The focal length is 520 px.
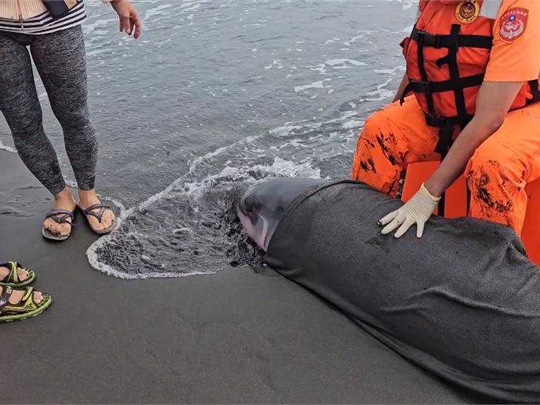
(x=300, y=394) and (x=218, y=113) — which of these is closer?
(x=300, y=394)

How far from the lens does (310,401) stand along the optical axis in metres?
2.45

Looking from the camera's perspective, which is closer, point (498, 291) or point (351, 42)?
point (498, 291)

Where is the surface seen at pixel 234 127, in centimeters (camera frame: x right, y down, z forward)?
(-37, -78, 546)

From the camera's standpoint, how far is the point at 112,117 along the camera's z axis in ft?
18.4

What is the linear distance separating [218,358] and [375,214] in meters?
1.15

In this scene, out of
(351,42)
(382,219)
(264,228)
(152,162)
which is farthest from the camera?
(351,42)

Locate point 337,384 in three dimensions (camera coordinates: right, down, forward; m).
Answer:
(0.32, 0.88, 2.52)

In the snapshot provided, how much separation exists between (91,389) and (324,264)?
136cm

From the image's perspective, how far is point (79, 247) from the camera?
140 inches

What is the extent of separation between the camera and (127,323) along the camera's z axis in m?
2.92

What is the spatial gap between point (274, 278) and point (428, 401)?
117 cm

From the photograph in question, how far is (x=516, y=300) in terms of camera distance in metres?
2.37

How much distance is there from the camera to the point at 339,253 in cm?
291

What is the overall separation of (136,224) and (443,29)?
2.44 meters

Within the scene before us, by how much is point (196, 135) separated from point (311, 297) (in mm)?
2711

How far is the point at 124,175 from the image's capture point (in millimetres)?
4532

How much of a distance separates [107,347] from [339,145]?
10.1 feet

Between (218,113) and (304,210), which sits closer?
(304,210)

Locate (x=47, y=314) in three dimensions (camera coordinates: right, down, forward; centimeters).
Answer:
(-125, 63, 298)

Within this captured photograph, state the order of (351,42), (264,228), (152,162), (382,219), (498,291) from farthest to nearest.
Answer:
(351,42) > (152,162) > (264,228) > (382,219) > (498,291)

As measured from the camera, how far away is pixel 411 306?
8.48 feet

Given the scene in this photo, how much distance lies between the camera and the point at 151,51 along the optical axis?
751 cm
